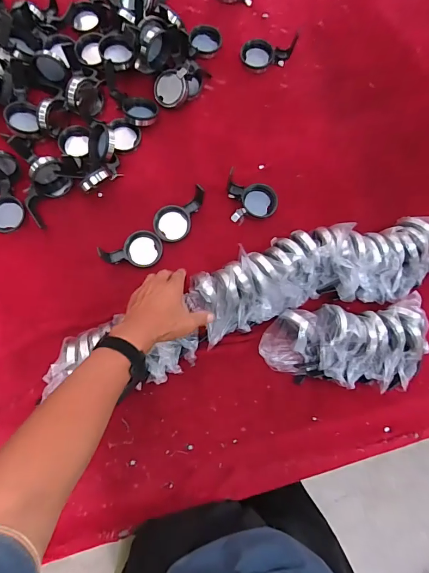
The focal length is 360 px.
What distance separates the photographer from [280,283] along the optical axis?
2.101 feet

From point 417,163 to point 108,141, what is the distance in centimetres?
61.0

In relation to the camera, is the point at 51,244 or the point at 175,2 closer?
the point at 51,244

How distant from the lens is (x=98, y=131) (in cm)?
67.8

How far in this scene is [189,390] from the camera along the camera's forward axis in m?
0.657

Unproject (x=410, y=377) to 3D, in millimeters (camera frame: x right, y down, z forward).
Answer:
(338, 157, 640)

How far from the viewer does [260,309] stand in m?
0.651

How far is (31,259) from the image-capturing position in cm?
66.8

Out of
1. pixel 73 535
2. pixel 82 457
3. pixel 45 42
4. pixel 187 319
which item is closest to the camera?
pixel 82 457

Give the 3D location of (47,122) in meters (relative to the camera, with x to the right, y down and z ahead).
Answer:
(-0.316, -0.311, 0.676)

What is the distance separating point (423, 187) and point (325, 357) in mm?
402

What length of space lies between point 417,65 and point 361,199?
33.8 centimetres

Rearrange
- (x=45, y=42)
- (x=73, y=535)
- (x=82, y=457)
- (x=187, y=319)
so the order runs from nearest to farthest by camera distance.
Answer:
(x=82, y=457) < (x=187, y=319) < (x=73, y=535) < (x=45, y=42)

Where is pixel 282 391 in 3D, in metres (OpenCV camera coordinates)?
(0.124, 0.190, 0.671)

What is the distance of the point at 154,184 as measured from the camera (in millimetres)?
709

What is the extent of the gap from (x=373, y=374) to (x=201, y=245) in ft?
1.273

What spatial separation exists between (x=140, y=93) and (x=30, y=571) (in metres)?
0.736

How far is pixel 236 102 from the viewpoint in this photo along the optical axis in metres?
0.744

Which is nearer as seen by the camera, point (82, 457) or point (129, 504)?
point (82, 457)

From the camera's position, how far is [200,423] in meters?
0.652

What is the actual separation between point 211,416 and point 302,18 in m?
0.841

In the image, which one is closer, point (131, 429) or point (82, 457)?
point (82, 457)

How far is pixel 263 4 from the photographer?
0.776 meters
